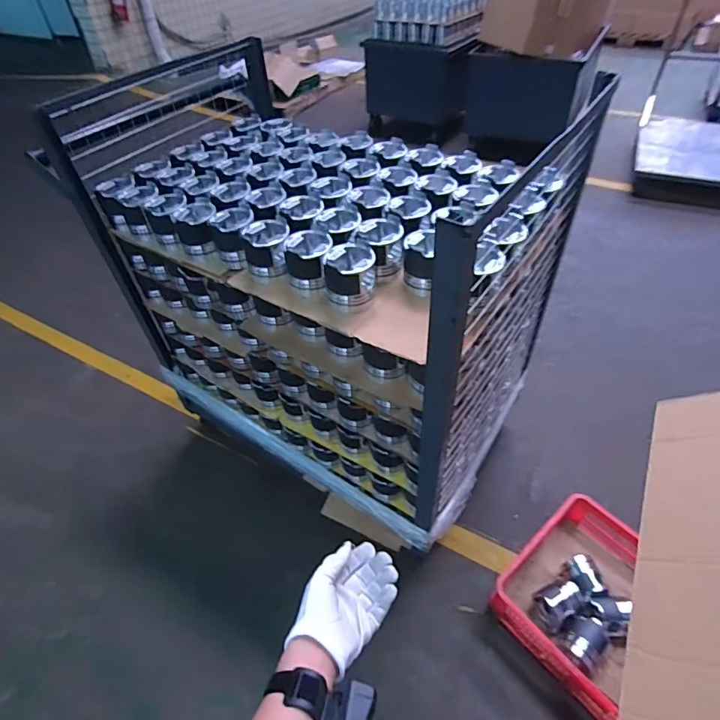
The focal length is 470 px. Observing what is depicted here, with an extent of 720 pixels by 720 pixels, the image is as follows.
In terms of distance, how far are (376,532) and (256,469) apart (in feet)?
2.072

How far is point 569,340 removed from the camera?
2062 millimetres

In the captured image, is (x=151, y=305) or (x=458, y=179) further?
(x=151, y=305)

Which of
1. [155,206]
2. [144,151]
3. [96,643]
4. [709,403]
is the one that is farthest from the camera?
[96,643]

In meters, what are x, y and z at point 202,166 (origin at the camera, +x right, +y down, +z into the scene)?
(-0.412, -0.504, 1.217)

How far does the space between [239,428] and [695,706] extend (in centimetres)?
130.7

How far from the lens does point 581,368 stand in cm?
205.2

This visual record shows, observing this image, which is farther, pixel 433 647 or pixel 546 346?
pixel 546 346

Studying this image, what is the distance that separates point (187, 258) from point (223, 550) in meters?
1.032

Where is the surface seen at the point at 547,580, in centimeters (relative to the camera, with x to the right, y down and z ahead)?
(54.2, 63.7, 134.6)

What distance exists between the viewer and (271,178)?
113.6 centimetres

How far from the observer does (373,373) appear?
0.946 meters

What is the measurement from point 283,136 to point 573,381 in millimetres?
1544

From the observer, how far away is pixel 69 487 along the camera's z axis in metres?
1.728

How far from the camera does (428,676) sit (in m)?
1.292

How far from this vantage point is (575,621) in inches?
48.04

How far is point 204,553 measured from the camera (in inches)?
63.05

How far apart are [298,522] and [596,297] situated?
5.400 feet

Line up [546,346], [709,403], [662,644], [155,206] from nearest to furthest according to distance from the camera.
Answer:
[662,644] < [709,403] < [155,206] < [546,346]

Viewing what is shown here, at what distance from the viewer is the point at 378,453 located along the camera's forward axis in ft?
3.831

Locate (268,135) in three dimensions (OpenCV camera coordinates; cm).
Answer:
(-26.2, -64.6, 134.2)

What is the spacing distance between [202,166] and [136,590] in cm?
132.7

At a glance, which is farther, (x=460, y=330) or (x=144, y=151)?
(x=144, y=151)
